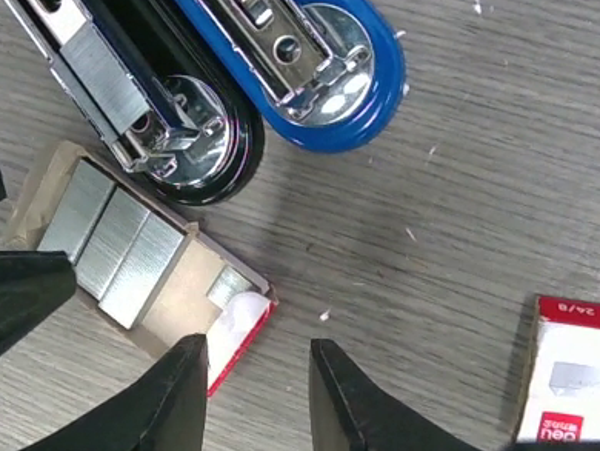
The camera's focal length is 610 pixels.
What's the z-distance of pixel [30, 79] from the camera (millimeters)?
180mm.

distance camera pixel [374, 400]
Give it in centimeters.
9.9cm.

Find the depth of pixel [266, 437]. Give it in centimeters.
18.1cm.

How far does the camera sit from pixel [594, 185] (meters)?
0.148m.

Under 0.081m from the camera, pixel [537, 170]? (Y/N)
N.

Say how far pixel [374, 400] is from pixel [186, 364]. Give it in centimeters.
4.0cm.

